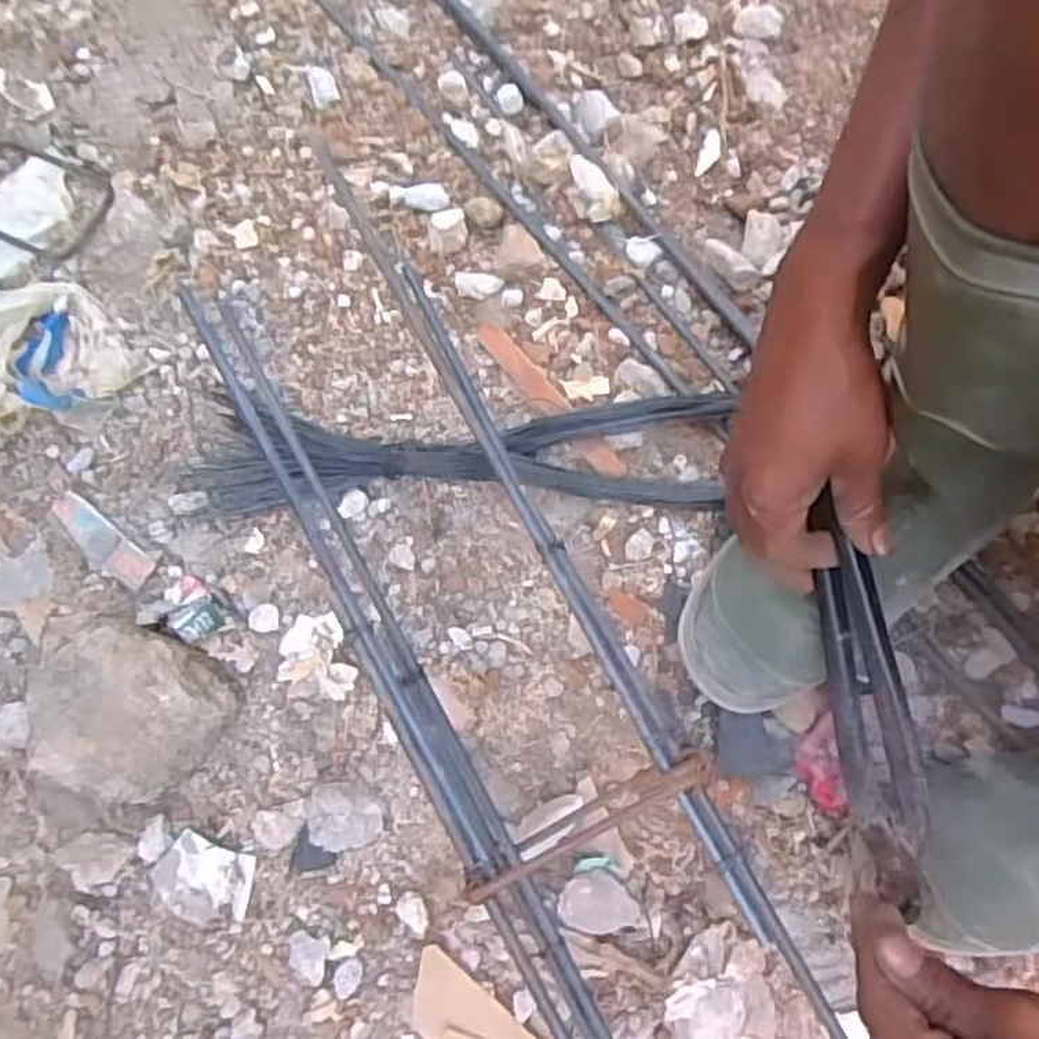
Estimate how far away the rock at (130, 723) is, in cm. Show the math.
Opposite edges: (25, 712), (237, 712)
Actual size: about 13.2 cm
Apparent size = 237 - 25 = 212 px
Focal length: about 830 px
Depth = focal length * actual size / apparent size = 830 * 13.2 / 212 = 51.7 cm
